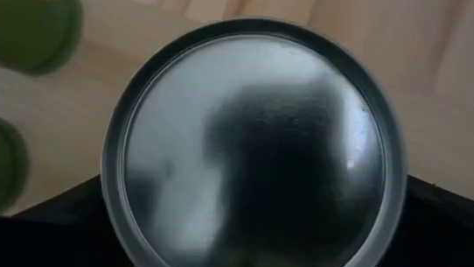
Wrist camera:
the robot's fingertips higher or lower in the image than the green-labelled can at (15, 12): lower
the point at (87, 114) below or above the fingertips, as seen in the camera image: above
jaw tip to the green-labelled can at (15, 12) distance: 13.6 cm
